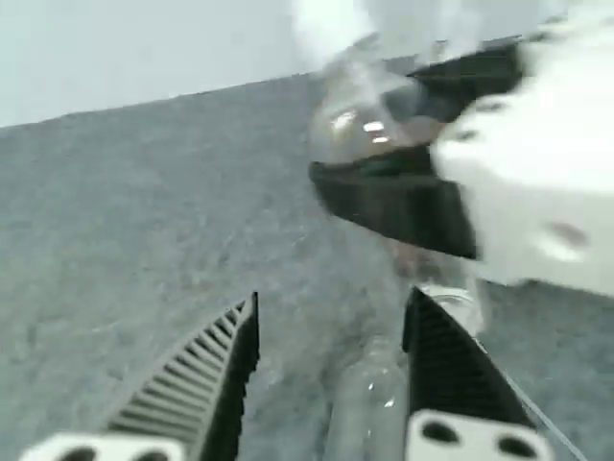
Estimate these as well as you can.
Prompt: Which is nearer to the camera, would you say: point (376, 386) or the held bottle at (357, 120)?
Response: the held bottle at (357, 120)

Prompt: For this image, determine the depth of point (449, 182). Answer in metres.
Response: roughly 0.099 m

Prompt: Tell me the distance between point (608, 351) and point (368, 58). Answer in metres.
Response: roughly 0.218 m

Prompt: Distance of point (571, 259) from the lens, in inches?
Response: roughly 3.4 in

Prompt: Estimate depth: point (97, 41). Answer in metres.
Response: roughly 0.446 m

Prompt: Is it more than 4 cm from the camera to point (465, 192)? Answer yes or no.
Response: yes

